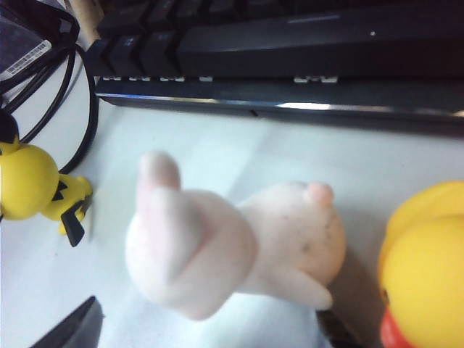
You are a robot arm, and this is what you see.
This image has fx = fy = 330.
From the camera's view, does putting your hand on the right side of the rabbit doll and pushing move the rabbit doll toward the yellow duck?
no
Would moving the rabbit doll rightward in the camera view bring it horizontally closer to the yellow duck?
yes
